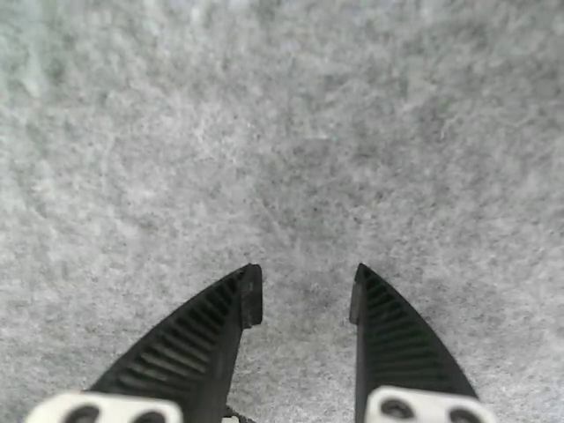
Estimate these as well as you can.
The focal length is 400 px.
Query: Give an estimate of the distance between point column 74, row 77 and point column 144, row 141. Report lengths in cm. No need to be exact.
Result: 2
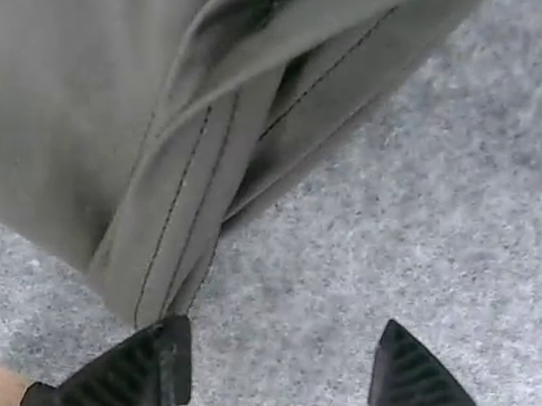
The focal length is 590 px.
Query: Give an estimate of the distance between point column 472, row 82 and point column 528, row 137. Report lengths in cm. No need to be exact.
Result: 2
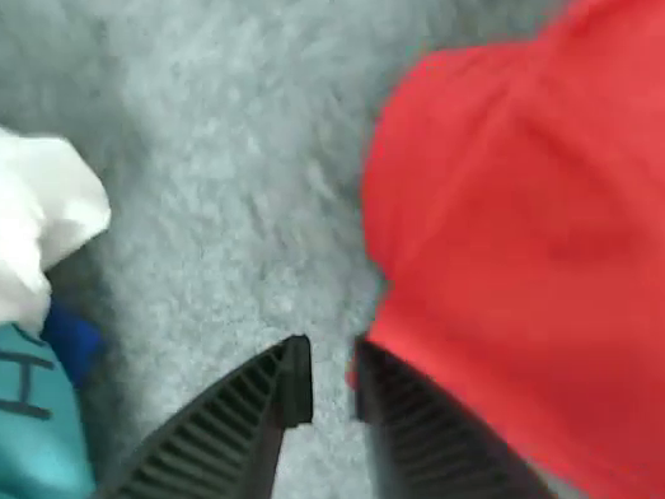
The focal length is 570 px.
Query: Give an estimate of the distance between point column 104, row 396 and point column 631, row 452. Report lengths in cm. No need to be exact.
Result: 16
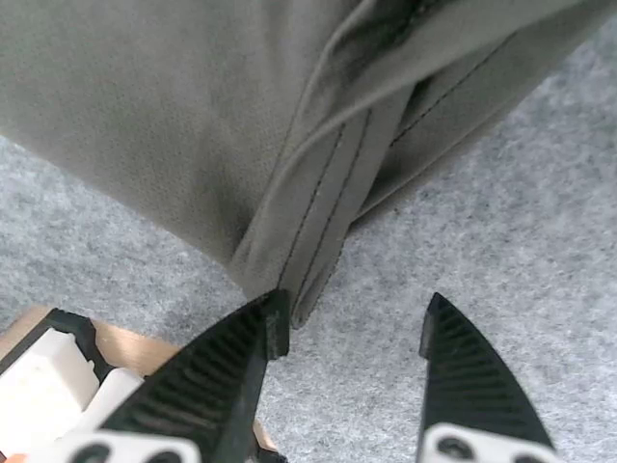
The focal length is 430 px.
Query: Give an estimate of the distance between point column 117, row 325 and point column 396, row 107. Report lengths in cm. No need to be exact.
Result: 13
